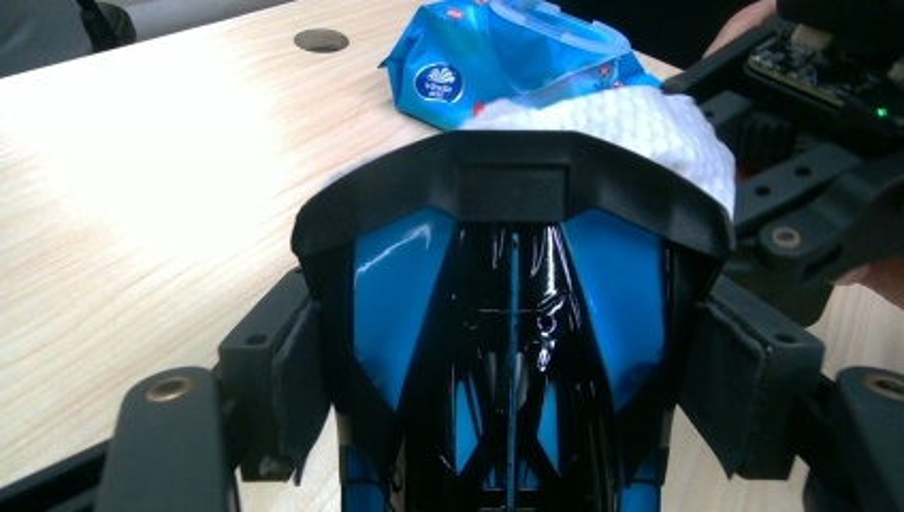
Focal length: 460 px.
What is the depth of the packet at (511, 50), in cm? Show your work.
Physical size ≈ 16.1 cm
Edges: (389, 77), (612, 29)
Size in pixels = √((612 − 389)² + (77 − 29)²) = 228 px
Depth = focal length × physical size / size in pixels = 460 × 16.1 / 228 = 32.5 cm
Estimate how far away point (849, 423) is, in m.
0.051
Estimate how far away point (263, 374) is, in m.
0.067
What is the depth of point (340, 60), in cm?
40.2
